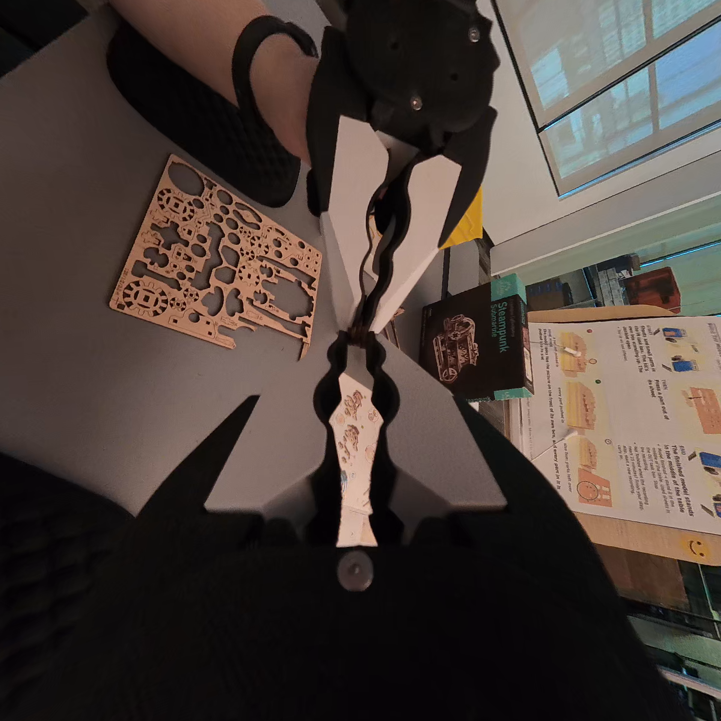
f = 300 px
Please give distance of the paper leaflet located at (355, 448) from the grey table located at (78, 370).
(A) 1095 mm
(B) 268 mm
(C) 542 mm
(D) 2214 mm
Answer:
B
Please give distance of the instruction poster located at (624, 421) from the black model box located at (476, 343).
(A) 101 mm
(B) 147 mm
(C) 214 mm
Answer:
C
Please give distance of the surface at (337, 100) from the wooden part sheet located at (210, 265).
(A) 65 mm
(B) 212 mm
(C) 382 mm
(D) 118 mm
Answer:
B
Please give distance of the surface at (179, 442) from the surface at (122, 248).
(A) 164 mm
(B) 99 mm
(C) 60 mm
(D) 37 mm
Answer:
A
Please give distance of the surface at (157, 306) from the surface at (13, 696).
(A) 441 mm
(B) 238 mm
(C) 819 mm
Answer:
B
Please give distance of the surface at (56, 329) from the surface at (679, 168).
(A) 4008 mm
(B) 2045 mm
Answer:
A
